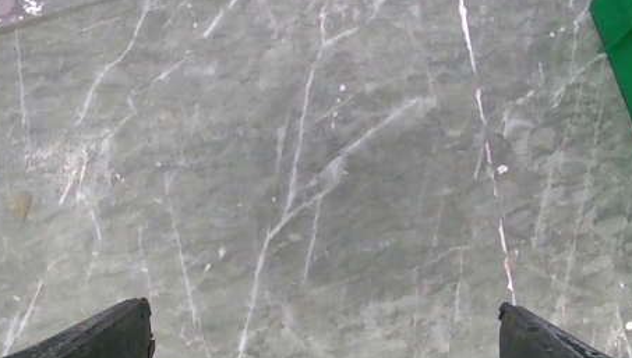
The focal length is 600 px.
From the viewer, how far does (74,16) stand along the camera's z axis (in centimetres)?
43.1

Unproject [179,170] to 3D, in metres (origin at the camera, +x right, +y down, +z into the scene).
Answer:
(-0.089, -0.005, 0.404)

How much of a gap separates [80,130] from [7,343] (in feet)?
0.463

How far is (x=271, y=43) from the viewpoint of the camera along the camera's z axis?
0.440 m

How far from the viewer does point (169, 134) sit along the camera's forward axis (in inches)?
16.20

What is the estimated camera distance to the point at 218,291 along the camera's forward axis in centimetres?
38.2

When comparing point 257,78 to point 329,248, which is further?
point 257,78

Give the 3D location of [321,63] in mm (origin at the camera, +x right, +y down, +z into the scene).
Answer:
(5, -81, 440)

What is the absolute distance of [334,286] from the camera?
39.1 centimetres

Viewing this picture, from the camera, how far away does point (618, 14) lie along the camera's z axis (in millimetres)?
442

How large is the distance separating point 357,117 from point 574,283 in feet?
0.629

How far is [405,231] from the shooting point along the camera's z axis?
0.407 meters

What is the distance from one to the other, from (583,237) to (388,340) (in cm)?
16.2

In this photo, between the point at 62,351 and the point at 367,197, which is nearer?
the point at 62,351

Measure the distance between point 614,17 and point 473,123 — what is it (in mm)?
133

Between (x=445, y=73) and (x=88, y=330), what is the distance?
374 mm

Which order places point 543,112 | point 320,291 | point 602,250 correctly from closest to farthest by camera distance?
point 320,291 < point 602,250 < point 543,112

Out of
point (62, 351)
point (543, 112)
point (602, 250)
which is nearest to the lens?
point (62, 351)

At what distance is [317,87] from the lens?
434 millimetres

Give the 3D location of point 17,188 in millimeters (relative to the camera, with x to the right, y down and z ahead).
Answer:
(-188, 7, 390)

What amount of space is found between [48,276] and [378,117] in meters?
0.241

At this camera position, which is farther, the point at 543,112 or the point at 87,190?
the point at 543,112

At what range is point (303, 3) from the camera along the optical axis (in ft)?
1.487
